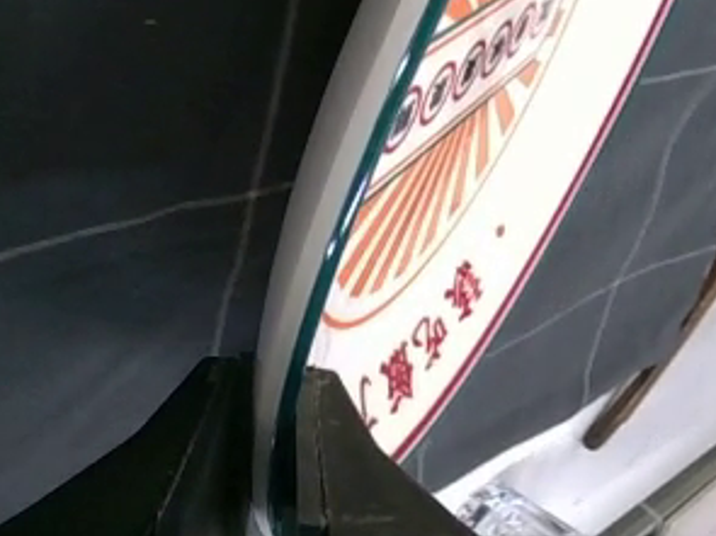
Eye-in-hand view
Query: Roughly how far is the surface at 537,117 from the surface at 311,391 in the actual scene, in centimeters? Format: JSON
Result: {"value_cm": 12.7}
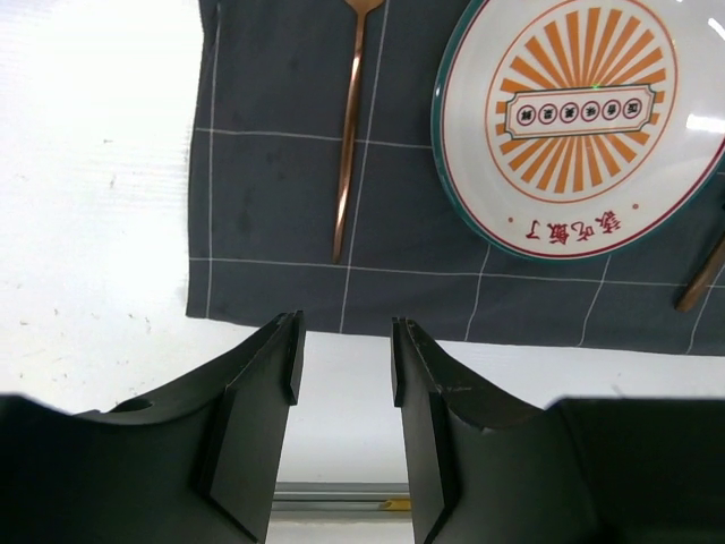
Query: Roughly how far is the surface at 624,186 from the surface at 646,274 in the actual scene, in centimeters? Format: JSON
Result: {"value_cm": 8.0}
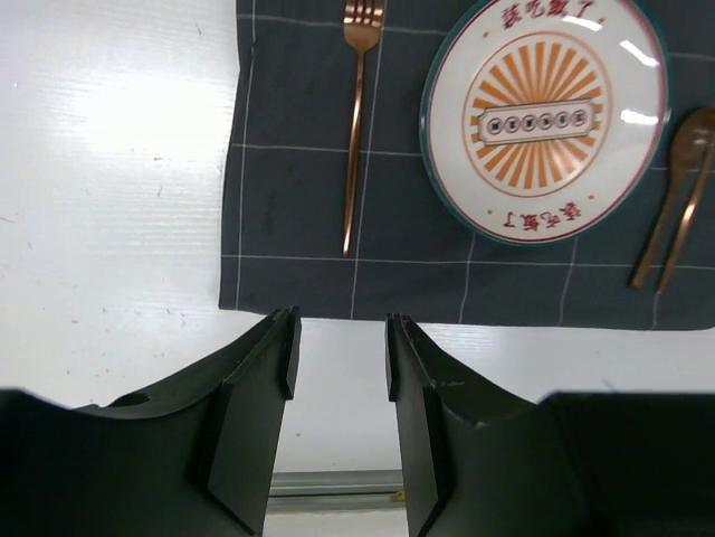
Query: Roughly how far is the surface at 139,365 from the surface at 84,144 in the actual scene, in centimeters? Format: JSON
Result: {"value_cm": 18.5}
